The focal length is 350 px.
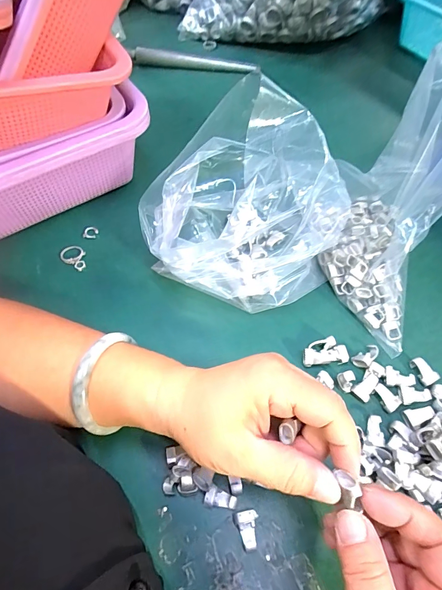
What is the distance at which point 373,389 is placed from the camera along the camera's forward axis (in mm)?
280

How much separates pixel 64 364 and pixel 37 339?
0.028 metres

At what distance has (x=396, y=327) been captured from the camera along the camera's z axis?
31.0cm

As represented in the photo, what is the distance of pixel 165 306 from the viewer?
1.081ft

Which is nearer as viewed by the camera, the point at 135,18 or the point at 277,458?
the point at 277,458

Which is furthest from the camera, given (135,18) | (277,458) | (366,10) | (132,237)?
(135,18)

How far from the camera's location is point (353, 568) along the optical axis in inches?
6.49

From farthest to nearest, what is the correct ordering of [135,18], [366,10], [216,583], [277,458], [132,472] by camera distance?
[135,18]
[366,10]
[132,472]
[216,583]
[277,458]

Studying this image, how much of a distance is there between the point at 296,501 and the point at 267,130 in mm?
289

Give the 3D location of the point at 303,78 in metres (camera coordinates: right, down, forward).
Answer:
(0.123, -0.322, 0.528)

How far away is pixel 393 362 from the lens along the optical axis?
0.991 feet

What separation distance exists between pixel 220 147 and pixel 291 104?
7.1cm

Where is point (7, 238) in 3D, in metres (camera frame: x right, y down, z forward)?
(-0.219, -0.058, 0.364)

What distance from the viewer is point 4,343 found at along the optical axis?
23.5 centimetres

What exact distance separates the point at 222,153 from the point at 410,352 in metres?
0.245

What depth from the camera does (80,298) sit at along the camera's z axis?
1.110 feet

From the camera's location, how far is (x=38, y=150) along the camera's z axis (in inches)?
11.86

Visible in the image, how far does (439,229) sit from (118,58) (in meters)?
0.353

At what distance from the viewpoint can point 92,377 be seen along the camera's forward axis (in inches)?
8.76

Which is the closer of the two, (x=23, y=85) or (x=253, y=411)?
(x=253, y=411)

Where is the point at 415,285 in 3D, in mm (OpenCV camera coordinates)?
(184, -9, 335)

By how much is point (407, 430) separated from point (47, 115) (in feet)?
1.239
